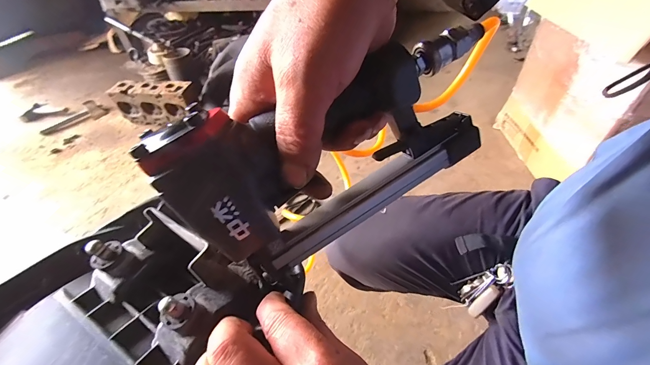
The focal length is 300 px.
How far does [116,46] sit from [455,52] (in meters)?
2.568

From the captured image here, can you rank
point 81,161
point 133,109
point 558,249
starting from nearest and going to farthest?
point 558,249, point 81,161, point 133,109

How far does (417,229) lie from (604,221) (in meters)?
0.243

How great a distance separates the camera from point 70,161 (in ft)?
3.960

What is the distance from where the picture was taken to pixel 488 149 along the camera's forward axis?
1112 millimetres

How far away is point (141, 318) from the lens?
219 mm

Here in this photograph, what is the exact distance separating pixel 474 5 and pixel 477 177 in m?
0.949

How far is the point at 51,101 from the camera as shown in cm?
156.5

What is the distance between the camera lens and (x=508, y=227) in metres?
0.452

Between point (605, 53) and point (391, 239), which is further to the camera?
point (605, 53)

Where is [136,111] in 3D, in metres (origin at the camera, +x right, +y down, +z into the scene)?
(-0.862, -0.325, 1.361)

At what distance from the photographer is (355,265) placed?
0.489m

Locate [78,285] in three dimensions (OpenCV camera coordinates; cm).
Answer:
(-19.7, 8.2, 23.9)

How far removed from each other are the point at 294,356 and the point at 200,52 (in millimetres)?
2045

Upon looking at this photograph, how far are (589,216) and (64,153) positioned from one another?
5.467ft

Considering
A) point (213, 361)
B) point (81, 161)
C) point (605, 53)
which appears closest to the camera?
point (213, 361)

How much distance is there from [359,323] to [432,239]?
374 mm

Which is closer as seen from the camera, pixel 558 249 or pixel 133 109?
pixel 558 249

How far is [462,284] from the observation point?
470 mm

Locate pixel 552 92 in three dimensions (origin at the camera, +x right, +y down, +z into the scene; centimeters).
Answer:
(66.7, -26.4, 87.5)

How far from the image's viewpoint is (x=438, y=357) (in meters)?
0.656

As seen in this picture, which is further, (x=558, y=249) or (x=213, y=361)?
(x=558, y=249)

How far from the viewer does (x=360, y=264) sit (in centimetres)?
48.6
